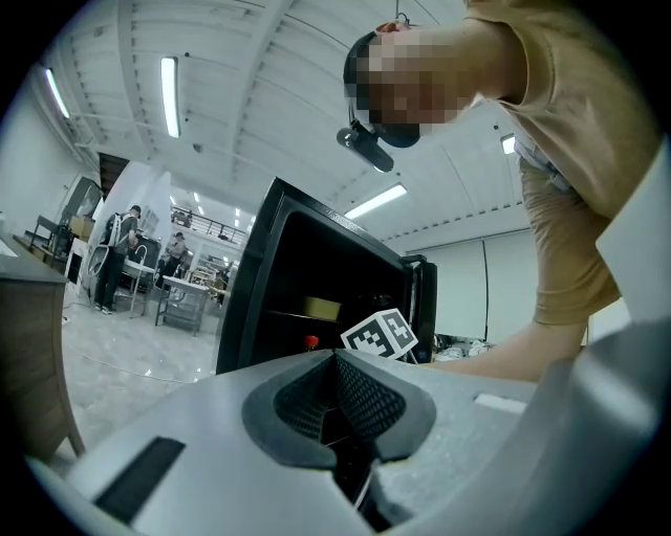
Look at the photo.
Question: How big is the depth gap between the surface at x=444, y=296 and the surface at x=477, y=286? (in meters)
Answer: 0.47 m

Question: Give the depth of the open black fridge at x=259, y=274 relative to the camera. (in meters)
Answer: 0.17 m

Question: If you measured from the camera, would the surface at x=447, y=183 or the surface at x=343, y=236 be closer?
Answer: The surface at x=343, y=236

